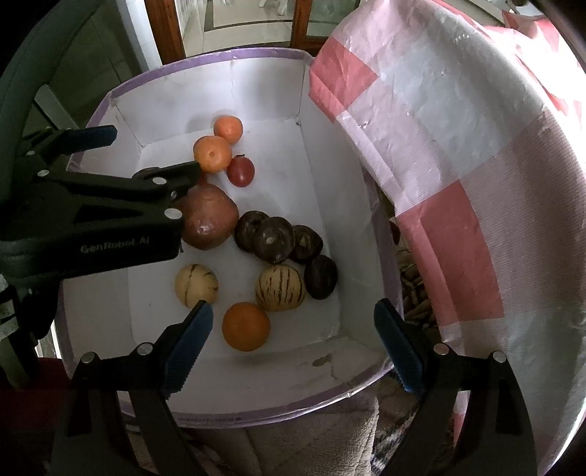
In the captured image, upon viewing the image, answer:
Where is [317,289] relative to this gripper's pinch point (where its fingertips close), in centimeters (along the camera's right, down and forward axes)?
(2.1, 0.8, 8.6)

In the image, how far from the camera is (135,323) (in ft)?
0.673

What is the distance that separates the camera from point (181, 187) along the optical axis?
10.5 cm

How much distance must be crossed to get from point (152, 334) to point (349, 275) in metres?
0.226

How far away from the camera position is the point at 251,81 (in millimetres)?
224

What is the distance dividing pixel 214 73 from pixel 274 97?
0.087 meters

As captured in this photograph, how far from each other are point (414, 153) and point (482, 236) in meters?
0.045

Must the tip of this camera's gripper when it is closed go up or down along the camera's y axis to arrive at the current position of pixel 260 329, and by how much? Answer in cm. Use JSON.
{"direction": "down", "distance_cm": 4.2}

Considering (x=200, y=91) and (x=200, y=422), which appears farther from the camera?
(x=200, y=91)

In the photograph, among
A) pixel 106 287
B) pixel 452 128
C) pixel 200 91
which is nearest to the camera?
pixel 452 128

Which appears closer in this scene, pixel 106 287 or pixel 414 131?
pixel 414 131

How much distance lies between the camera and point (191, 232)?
188 mm

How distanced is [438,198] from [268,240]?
0.499 ft

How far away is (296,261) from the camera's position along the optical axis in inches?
9.02

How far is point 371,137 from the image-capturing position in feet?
0.305

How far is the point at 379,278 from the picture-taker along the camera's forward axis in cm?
14.5

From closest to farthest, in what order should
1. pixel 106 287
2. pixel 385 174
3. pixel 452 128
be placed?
1. pixel 452 128
2. pixel 385 174
3. pixel 106 287

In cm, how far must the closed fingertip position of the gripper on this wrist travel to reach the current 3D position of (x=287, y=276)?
7.2

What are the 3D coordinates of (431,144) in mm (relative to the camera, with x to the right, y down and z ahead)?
(56, -40, 73)

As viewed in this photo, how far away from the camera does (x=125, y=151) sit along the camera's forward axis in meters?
0.216

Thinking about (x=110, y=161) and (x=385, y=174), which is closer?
(x=385, y=174)

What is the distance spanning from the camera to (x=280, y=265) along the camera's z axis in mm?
210

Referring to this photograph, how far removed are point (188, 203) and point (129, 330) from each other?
170 mm

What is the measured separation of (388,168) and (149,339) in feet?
0.912

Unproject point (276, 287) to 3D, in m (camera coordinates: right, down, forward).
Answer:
(-0.016, 0.039, 0.195)

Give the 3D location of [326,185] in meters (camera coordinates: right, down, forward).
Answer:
(0.034, -0.060, 0.232)

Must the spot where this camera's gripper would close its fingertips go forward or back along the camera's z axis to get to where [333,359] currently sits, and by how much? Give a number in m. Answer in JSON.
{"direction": "forward", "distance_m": 0.039}
